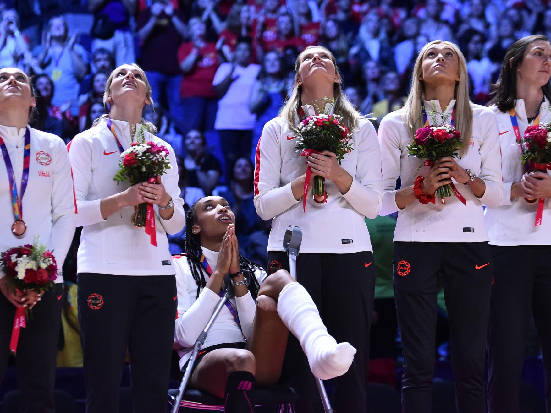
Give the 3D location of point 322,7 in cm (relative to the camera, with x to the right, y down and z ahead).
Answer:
(58, -244, 1989)

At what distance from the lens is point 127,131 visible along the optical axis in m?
8.31

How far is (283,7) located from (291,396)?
11.9 meters

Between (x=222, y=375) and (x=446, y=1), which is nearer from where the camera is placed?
(x=222, y=375)

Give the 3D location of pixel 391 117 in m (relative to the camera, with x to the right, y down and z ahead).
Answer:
(0.61, -0.47, 8.55)

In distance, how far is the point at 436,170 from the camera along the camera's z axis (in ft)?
25.6

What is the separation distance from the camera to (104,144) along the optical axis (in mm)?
8172

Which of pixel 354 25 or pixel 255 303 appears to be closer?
pixel 255 303

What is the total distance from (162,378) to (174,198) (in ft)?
3.51

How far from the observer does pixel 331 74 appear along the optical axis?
846 cm

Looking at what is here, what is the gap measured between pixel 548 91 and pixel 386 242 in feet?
16.4

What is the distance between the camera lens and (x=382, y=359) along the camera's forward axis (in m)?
13.2

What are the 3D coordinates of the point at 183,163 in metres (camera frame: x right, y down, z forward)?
(-0.92, -0.42, 16.05)

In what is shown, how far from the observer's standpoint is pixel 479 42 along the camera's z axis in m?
19.5

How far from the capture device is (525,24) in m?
20.5

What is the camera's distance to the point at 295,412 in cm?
794

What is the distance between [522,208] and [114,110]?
2.19 m

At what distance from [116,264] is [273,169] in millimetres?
1063

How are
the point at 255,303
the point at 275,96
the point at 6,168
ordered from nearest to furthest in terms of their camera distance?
the point at 6,168, the point at 255,303, the point at 275,96

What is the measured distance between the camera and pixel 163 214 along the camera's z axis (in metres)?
8.03

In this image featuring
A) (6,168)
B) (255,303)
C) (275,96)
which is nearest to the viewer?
(6,168)

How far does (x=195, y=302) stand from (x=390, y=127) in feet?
4.50

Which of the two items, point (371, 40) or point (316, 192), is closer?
point (316, 192)
